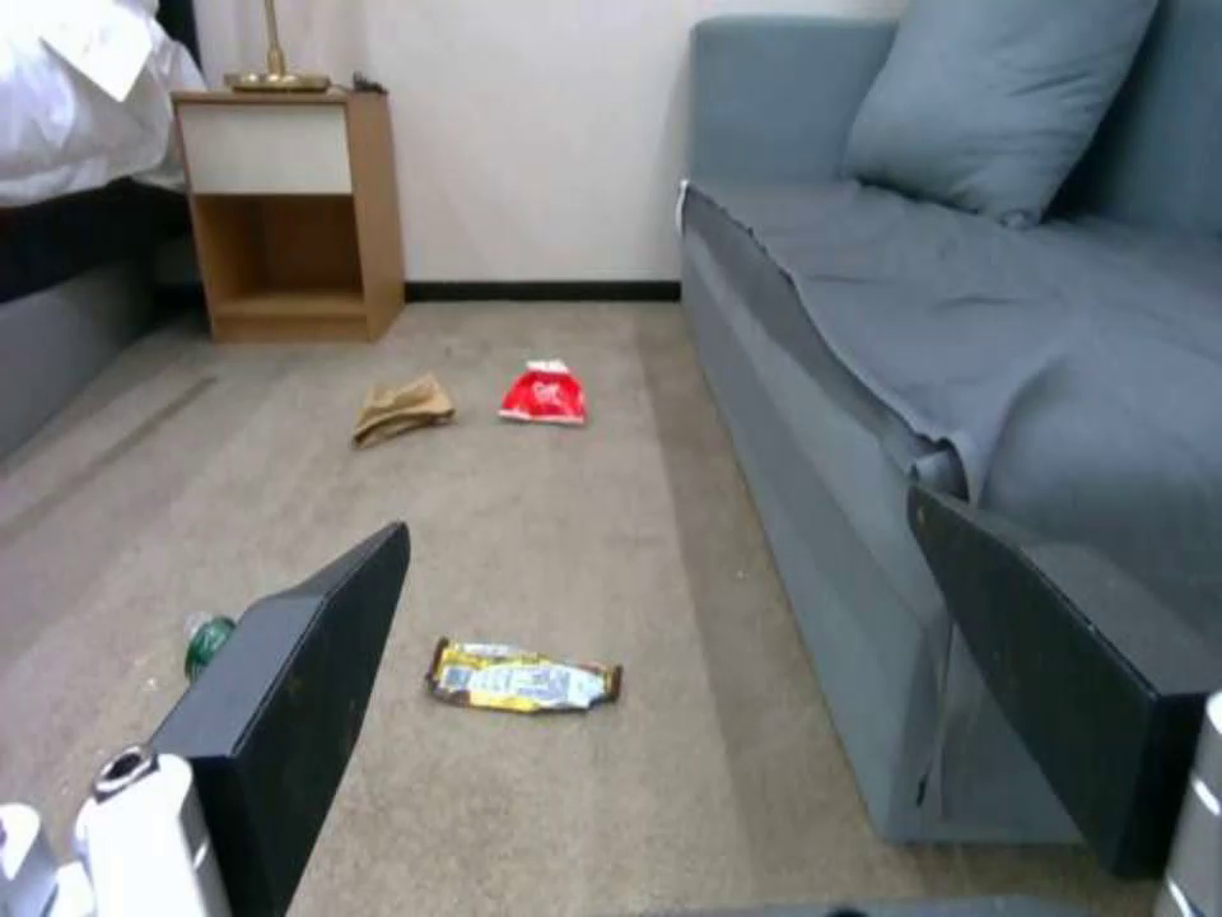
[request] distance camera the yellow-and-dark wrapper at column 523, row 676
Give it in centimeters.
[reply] about 67.0 centimeters
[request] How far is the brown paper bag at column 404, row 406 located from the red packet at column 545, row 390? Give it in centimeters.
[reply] about 26.0 centimeters
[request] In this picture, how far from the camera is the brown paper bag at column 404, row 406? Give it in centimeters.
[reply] about 114.7 centimeters
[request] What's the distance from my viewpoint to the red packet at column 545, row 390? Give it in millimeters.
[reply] about 1203 millimeters
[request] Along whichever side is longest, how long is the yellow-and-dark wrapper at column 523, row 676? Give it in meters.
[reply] about 0.208 meters
